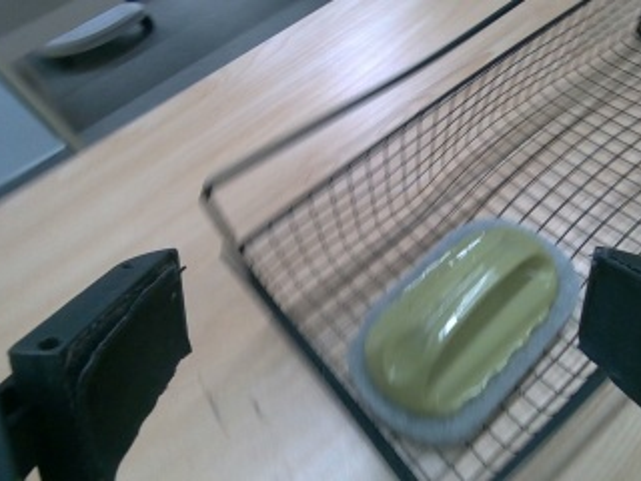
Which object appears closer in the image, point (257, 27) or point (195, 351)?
point (195, 351)

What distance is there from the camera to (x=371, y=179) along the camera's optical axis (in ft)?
1.037

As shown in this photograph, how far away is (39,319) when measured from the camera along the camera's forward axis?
0.317 meters

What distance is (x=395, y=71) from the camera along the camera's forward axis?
377 mm

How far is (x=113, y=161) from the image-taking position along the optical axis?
393 mm

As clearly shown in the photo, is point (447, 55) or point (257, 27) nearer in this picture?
point (447, 55)

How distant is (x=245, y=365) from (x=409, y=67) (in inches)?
11.06

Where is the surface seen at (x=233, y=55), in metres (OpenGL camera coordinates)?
(-0.290, 0.619, -1.459)

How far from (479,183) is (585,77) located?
13.4cm

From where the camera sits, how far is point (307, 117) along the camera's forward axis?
369 mm

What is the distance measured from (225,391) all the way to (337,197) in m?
0.150

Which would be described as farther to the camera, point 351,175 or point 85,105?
point 85,105

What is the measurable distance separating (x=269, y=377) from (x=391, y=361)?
85mm

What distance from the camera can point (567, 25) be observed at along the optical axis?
36.4cm

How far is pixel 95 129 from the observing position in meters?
1.398

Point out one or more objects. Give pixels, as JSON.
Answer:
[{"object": "mesh", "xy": [311, 261]}]

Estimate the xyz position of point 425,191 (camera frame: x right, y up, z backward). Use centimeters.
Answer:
(7.3, 3.4, -30.0)

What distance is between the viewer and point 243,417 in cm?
24.7
